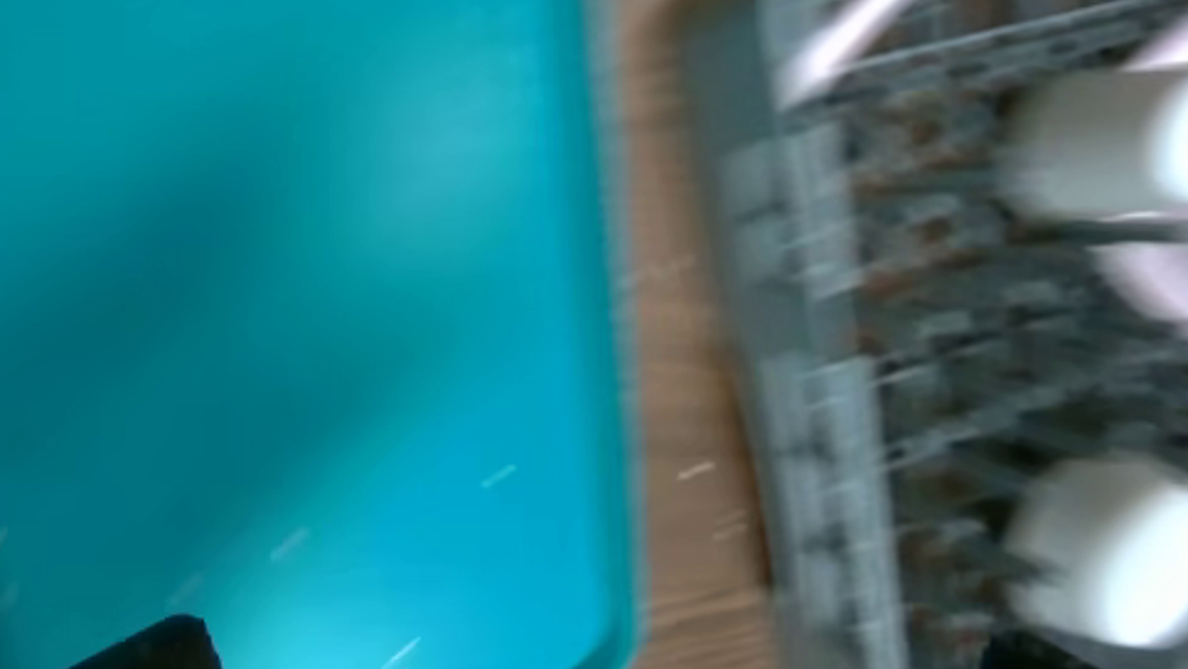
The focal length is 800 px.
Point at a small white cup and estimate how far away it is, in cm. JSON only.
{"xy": [1142, 143], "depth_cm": 34.9}
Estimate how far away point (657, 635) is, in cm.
45.3
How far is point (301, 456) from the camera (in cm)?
36.4
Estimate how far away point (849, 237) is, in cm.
43.5
